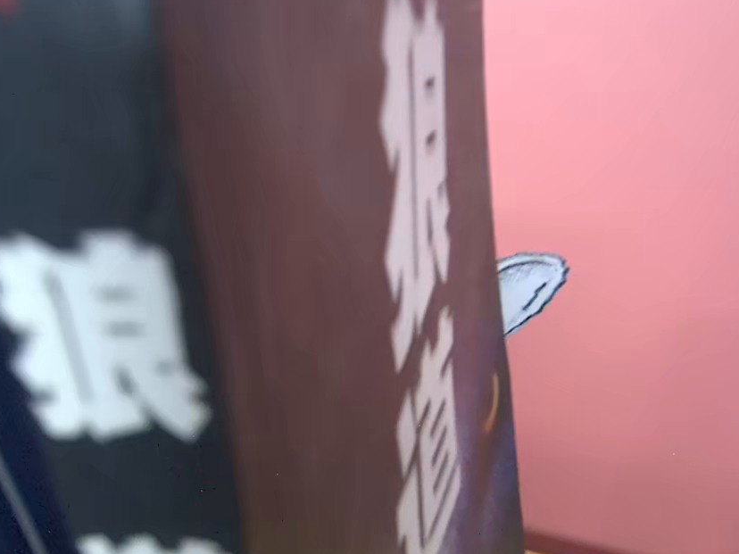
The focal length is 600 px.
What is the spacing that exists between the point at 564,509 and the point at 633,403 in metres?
0.09

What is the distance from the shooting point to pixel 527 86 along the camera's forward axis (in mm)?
353

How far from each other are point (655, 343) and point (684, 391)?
3.6 centimetres

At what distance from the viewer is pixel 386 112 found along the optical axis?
81 mm

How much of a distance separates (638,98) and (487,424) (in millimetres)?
256

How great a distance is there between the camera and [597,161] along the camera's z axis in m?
0.36

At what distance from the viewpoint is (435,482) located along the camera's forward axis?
104 mm

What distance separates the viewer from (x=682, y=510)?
409 mm

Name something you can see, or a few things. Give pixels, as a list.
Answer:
- black book [294,205]

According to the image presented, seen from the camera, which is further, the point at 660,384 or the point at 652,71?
the point at 660,384

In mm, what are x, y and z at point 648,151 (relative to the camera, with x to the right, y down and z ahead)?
(145, -58, 352)

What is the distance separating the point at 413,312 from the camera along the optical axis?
92mm

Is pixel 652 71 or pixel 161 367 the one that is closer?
pixel 161 367

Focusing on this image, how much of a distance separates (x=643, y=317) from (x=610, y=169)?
0.279ft

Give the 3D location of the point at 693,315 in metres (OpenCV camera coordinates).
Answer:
(0.185, 0.024, 0.371)

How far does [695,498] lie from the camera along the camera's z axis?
1.324ft

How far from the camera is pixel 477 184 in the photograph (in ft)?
0.45
